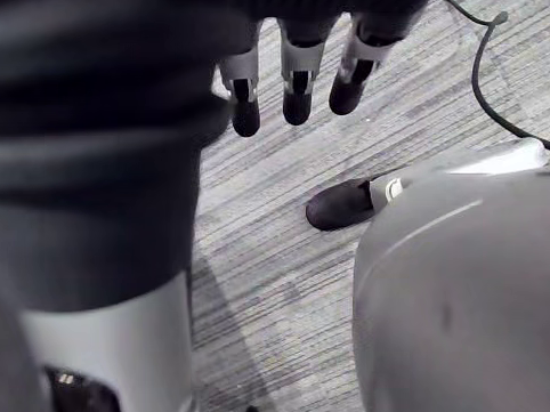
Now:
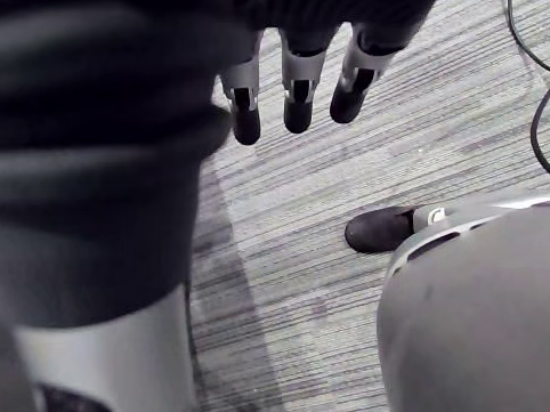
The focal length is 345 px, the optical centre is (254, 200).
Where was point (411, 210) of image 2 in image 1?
[366, 181]
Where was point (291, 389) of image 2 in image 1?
[275, 378]
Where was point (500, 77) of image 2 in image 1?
[434, 36]
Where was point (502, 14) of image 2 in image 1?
out of view
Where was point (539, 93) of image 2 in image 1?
[472, 48]
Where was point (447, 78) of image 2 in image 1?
hidden
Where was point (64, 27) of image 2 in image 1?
on the gripper
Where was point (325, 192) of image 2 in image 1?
[281, 175]
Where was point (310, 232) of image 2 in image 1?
[272, 217]
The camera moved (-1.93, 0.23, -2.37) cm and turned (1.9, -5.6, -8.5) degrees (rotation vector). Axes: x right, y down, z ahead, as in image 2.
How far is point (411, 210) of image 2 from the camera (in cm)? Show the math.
Same point in image 1: (366, 181)
Lens distortion: small
Corrected for the turn = (366, 181) rotated by (-1.9, 5.6, 8.5) degrees = (405, 212)
Parallax in x = 405 − 411 = -6 px, too small to triangulate
Depth by eye ≈ 56.0 cm
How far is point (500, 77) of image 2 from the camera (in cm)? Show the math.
Same point in image 1: (434, 36)
Lens distortion: small
Corrected for the turn = (434, 36) rotated by (-1.9, 5.6, 8.5) degrees = (499, 72)
Parallax in y = 72 − 77 = -5 px, too small to triangulate
Depth by eye ≈ 56.2 cm
